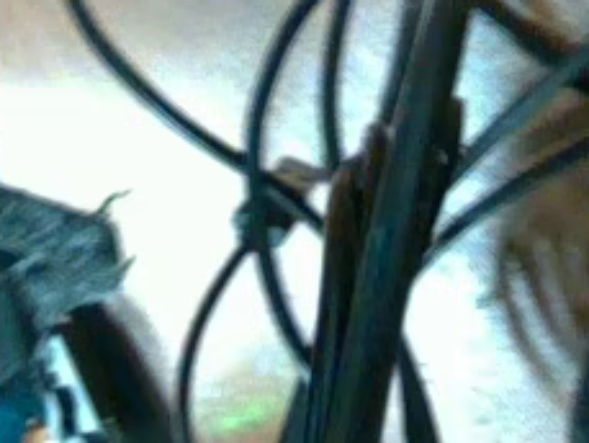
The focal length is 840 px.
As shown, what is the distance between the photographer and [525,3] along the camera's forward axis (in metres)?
0.159

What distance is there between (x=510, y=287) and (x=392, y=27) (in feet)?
0.222

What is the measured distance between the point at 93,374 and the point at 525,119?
0.303 meters

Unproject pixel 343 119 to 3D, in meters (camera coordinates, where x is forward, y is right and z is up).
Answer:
(0.220, 0.013, 0.026)

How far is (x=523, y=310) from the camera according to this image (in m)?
0.170

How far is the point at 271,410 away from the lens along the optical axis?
0.927ft

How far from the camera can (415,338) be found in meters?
0.204

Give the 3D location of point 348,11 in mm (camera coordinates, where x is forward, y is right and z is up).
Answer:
(209, 14, 52)

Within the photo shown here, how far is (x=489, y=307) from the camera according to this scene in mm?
178

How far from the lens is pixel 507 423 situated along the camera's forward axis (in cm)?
17.8

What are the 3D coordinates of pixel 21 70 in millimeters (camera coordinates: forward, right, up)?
(562, -179, 99)

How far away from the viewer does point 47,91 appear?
0.504 metres

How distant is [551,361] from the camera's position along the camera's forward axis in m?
0.164

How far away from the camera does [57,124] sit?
49.6cm

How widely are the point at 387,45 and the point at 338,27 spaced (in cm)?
1.5
